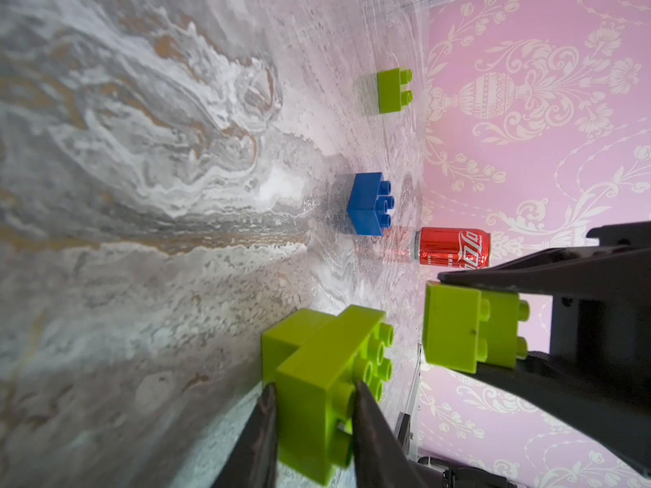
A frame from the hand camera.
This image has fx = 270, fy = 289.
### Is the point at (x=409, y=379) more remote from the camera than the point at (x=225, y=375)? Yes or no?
yes

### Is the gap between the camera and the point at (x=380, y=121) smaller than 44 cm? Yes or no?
yes

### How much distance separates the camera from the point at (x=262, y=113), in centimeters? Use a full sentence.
The distance from the camera to the point at (x=262, y=113) comes out to 10.5 cm.

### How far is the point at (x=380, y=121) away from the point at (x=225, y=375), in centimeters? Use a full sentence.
The distance of the point at (x=380, y=121) from the point at (x=225, y=375) is about 23.6 cm.

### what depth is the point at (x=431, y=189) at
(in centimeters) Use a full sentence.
The point at (x=431, y=189) appears at a camera distance of 62.6 cm.

